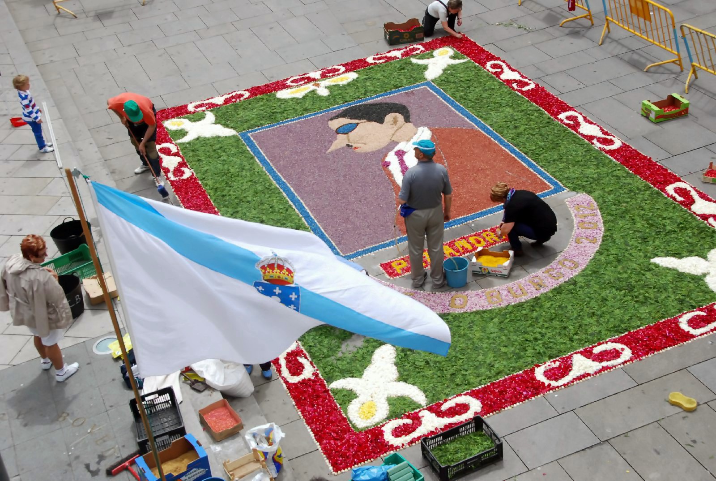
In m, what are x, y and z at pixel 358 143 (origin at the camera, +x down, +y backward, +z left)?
(-1.53, -12.70, 0.00)

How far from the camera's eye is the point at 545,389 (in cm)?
841

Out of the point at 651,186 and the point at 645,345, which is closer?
the point at 645,345

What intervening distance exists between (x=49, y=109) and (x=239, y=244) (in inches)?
375

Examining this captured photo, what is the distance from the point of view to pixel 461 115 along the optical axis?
1312 centimetres

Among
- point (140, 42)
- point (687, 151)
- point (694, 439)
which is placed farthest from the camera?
point (140, 42)

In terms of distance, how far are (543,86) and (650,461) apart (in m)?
7.80

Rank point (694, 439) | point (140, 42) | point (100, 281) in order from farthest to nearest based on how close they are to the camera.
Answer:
1. point (140, 42)
2. point (694, 439)
3. point (100, 281)

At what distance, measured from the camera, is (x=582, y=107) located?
1312 cm

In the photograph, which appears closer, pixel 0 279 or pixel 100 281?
pixel 100 281

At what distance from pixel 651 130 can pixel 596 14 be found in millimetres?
4626

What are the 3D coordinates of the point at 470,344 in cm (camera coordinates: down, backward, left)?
(116, -899, -125)

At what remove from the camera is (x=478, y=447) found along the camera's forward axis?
7719mm

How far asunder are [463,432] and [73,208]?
6.58 meters

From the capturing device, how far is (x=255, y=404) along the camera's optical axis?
8.34 meters

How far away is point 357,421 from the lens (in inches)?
324

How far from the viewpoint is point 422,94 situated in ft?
45.1

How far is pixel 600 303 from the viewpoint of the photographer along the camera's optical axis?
9.39 meters

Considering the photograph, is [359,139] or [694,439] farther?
[359,139]

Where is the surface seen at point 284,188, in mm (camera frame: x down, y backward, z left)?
(-760, -11852, 1075)

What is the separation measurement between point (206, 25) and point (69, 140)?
520 centimetres

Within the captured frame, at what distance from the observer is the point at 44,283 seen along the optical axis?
25.8 feet

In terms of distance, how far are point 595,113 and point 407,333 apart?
28.2 feet
